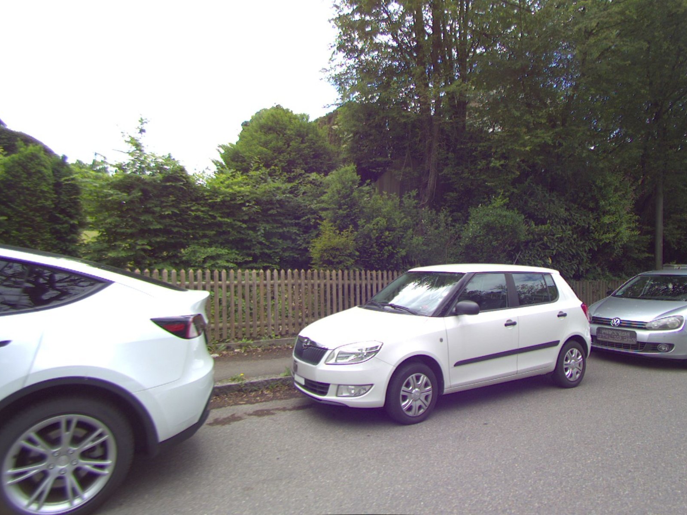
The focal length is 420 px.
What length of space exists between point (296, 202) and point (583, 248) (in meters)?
7.22

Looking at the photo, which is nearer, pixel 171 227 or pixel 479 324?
pixel 479 324

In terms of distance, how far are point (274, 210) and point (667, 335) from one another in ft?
22.6

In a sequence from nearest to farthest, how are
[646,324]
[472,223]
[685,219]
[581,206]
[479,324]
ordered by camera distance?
[479,324] → [646,324] → [472,223] → [581,206] → [685,219]

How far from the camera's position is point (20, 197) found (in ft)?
21.3

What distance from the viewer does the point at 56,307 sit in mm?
2692

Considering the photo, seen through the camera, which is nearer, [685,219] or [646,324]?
[646,324]

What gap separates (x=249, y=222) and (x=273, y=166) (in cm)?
154

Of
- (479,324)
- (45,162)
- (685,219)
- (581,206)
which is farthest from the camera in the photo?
(685,219)

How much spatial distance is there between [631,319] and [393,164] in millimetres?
6046

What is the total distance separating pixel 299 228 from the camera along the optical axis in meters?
8.77

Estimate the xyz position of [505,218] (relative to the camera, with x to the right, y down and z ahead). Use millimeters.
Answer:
(3348, -784, 8560)

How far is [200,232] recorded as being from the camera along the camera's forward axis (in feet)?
25.7

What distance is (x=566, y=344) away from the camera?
5.10 m

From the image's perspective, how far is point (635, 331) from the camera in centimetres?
603

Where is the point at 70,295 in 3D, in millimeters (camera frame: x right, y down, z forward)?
(-1676, 221, 2715)

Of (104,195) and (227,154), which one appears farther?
(227,154)

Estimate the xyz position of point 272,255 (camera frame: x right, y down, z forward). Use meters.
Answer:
(-1.36, -0.03, 8.30)

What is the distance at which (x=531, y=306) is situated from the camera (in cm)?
482

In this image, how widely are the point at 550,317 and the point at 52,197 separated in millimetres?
7461

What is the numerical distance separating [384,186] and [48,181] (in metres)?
6.62

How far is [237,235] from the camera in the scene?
807 cm

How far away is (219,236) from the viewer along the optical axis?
791cm
